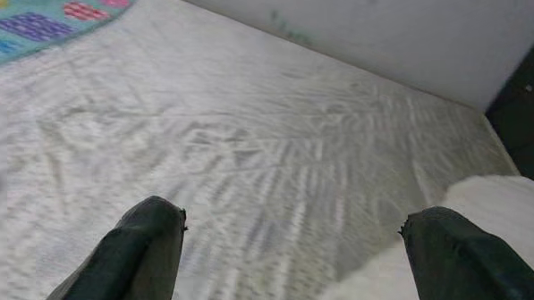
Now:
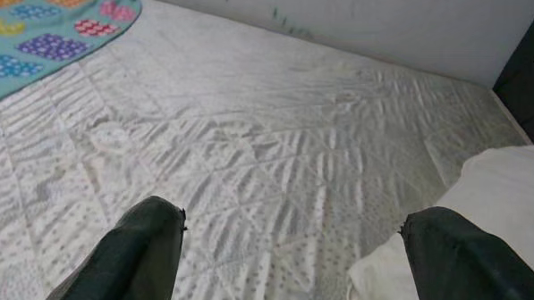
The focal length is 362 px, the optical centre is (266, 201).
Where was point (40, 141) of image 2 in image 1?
[3, 127]
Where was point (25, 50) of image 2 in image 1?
[3, 27]
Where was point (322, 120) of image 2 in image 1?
[310, 130]
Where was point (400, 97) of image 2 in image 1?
[392, 114]
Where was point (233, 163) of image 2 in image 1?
[211, 169]
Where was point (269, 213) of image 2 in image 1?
[242, 226]
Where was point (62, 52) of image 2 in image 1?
[43, 33]
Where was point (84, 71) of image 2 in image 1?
[65, 56]
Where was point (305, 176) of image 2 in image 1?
[286, 188]
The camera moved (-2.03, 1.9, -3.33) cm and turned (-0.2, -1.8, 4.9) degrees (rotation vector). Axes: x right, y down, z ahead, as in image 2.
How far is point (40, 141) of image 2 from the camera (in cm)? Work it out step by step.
Same point in image 1: (3, 127)
Lens distortion: small
With the camera's turn undone = (3, 127) rotated by (0.2, 1.8, -4.9) degrees = (15, 149)
Parallax in x = 15 - 40 = -25 px
Pixels from centre = 15 - 266 = -251 px
Depth = (focal length * move right - pixels from centre * move ahead) / parallax = (362 * (-2.03) - (-251) * (-3.33)) / (-25) = (-734.86 - 835.83) / (-25) = -1570.69 / (-25) = 62.8 cm
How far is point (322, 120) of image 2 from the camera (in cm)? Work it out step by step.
Same point in image 1: (310, 130)
Lens distortion: small
With the camera's turn undone = (310, 130) rotated by (0.2, 1.8, -4.9) degrees = (315, 124)
Parallax in x = 315 - 322 = -7 px, too small to triangulate
Depth by eye ~ 89.4 cm
